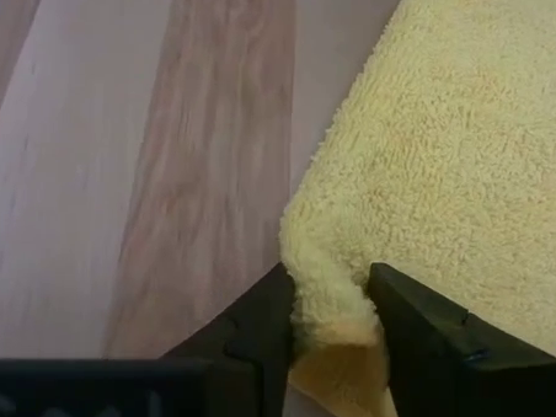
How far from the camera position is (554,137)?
5.59 inches

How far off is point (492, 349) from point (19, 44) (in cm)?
15.3

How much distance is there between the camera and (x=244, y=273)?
10.9 cm

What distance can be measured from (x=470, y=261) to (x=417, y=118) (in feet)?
0.168

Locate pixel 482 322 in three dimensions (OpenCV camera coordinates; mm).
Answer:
(37, 21, 70)

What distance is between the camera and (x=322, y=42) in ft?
0.471

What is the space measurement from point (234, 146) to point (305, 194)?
0.089 feet

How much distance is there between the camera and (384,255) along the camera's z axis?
11.7 centimetres

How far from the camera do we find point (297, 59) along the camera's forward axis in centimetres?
13.9

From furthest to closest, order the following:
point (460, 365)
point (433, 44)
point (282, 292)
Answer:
point (433, 44), point (282, 292), point (460, 365)

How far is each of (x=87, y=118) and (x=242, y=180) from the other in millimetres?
50

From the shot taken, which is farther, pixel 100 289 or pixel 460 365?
pixel 100 289

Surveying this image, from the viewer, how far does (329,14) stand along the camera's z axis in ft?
0.490

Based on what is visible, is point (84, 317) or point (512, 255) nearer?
point (84, 317)

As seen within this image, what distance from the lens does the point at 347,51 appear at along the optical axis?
14.4 cm

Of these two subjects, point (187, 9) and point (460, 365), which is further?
point (187, 9)

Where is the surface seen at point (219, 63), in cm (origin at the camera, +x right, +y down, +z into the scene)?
(-2.0, -4.9, 13.5)

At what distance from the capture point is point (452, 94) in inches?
5.61

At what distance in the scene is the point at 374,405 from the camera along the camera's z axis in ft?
0.323

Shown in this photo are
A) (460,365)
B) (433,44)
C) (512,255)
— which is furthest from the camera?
(433,44)

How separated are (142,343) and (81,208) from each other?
4.1 centimetres

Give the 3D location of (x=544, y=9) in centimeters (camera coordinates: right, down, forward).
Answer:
(11.2, -8.4, 16.2)

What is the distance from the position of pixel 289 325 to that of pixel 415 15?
12.7cm
